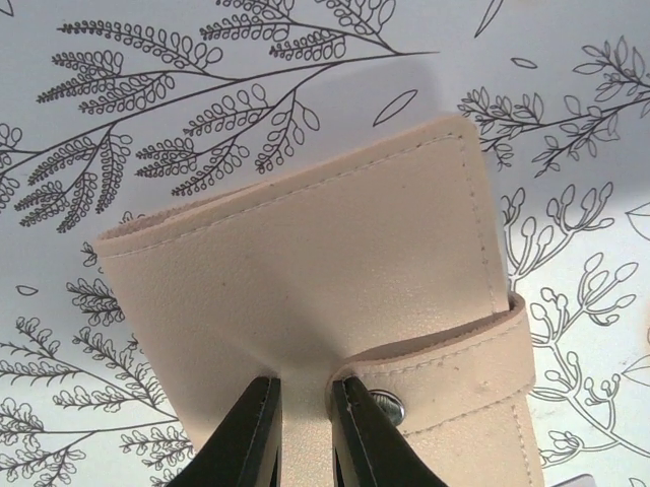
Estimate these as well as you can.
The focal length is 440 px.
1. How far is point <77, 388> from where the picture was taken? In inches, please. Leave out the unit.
4.0
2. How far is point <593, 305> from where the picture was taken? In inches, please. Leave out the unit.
4.5
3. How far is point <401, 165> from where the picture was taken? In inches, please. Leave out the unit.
3.3
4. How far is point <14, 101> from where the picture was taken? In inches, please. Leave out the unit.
3.1
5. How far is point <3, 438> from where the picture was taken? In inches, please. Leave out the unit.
4.0
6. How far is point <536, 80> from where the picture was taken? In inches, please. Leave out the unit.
3.7
